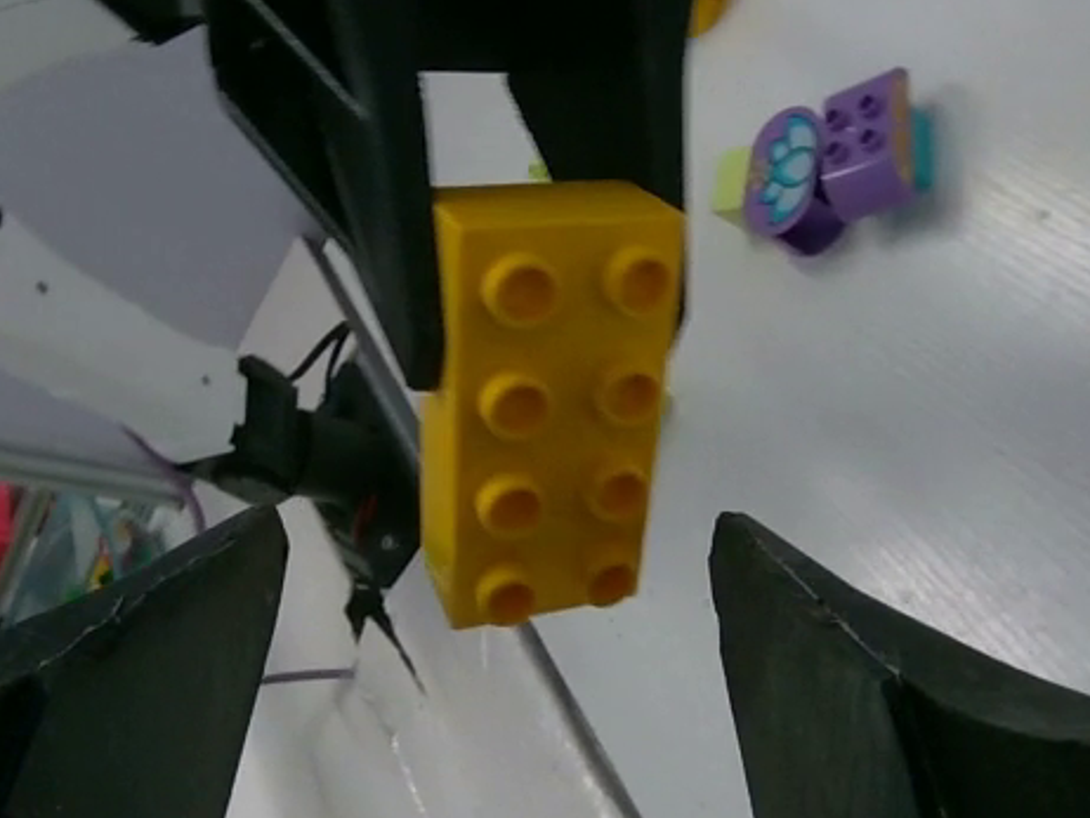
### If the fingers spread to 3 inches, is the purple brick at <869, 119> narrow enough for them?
Yes

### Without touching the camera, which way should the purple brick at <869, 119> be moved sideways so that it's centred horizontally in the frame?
Left

